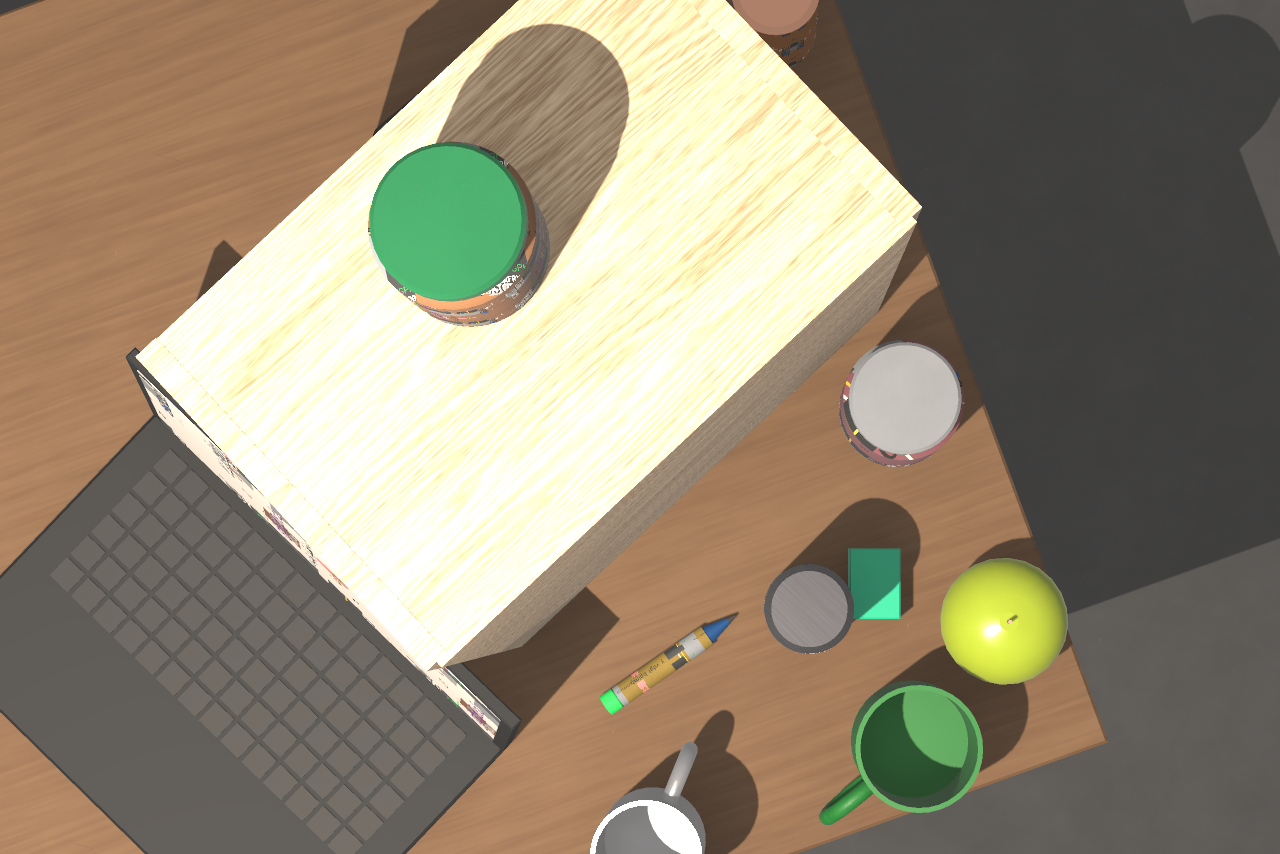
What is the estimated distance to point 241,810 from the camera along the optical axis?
1880 millimetres

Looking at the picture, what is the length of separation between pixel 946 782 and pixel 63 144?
69.8 cm

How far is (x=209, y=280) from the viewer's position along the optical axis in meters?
1.91

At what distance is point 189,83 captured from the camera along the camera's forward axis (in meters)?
1.92

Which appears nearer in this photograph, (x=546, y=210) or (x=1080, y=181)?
(x=546, y=210)

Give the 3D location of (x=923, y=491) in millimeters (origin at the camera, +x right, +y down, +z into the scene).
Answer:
(180, 41, 1885)

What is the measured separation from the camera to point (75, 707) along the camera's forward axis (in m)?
1.89

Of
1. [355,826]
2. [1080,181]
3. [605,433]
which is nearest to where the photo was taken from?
[605,433]

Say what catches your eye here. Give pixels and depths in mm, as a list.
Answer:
- can [809, 608]: 1750 mm

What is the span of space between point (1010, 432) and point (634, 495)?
119.3 cm

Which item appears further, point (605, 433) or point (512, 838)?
point (512, 838)

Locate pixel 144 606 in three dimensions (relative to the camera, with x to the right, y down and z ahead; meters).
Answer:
(-0.315, 0.114, 1.888)

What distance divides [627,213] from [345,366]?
6.05 inches

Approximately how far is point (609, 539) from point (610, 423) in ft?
0.76

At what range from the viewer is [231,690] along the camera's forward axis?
1.88 m

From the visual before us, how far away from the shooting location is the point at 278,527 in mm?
1831

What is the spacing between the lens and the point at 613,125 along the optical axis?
4.671ft

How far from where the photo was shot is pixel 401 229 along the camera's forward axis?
1.31m
